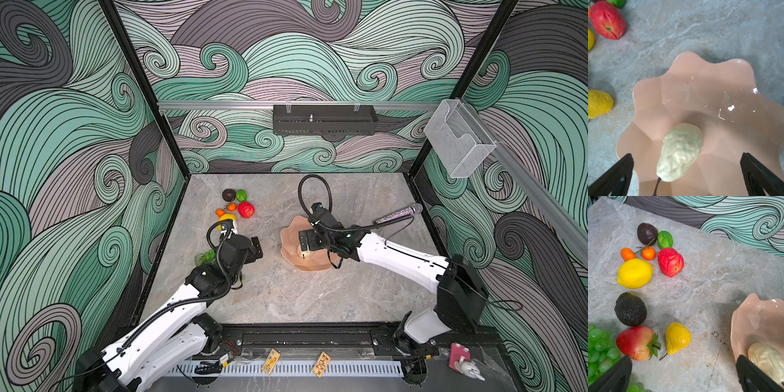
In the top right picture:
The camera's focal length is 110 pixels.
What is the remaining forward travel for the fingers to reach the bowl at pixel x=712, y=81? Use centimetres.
13.3 cm
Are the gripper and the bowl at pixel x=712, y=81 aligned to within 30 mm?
No
